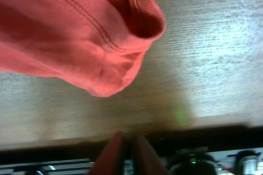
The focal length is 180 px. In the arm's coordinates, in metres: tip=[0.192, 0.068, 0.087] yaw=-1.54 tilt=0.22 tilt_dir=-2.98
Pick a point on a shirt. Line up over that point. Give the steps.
Shirt: at (35, 25)
Going straight down, the gripper lands at: (125, 57)
Error right in the picture ≈ -0.072 m
Error up in the picture ≈ 0.031 m
Picture right, in the arm's axes = (cos(yaw), sin(yaw)) = (cos(-1.54), sin(-1.54)) = (0.031, -1.000)
Picture up, in the arm's axes = (-sin(yaw), cos(yaw)) = (1.000, 0.031)
Move = error right × picture right + error up × picture up = -0.072 × (0.031, -1.000) + 0.031 × (1.000, 0.031) = (0.029, 0.073) m
New position = tip + move = (0.192, 0.068) + (0.029, 0.073) = (0.221, 0.141) m
Distance to move = √(0.029² + 0.073²) = 0.079 m
Lined up before moving (within 0.02 m)? 0.079 ≥ 0.02, so no
